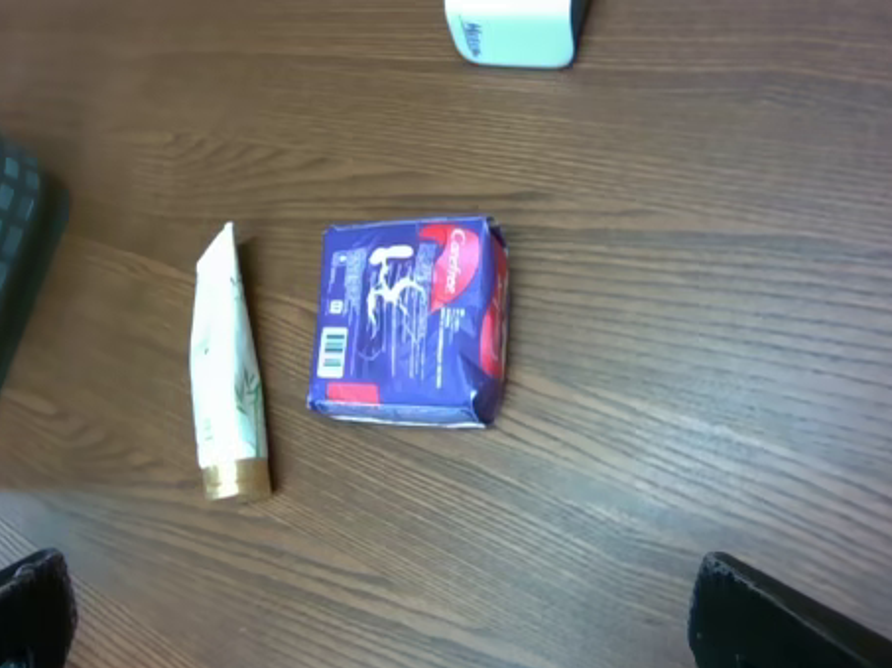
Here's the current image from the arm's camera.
Shifting the white tube which way, left or right in the camera view, would widen the horizontal gap between it and the purple pack? Return JSON.
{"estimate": "left"}

If this image were shown on a transparent display and viewed from its back, is the white tube to the right or left of the purple pack? Return JSON.
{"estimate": "right"}

